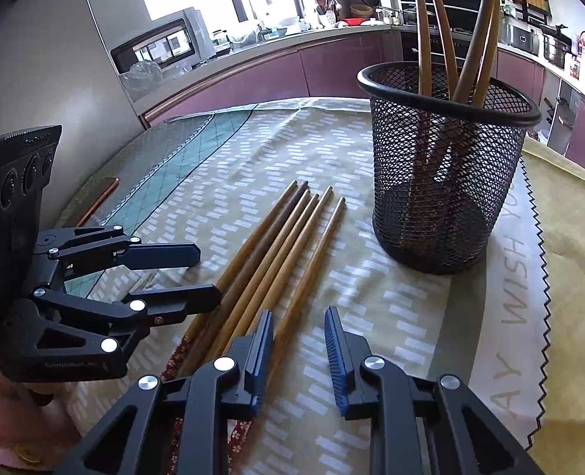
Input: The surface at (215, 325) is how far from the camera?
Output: 13.2 cm
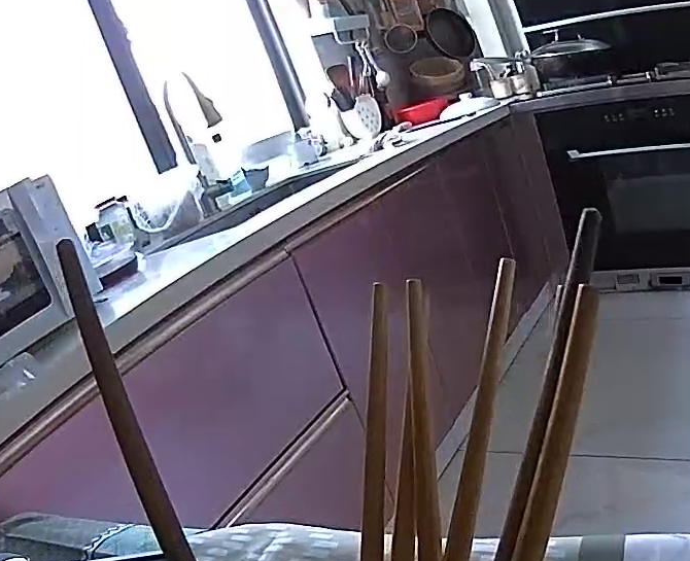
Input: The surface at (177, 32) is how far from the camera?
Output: 196.9 cm
